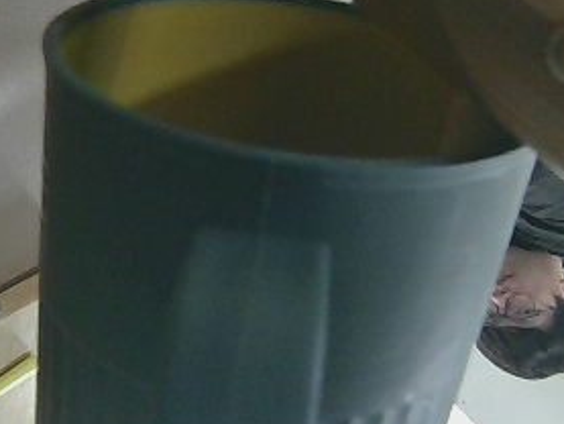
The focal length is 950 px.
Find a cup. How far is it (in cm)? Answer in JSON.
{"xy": [271, 253], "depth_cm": 12.3}
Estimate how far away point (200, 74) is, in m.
0.169
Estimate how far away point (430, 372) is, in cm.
14.0
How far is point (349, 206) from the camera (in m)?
0.120
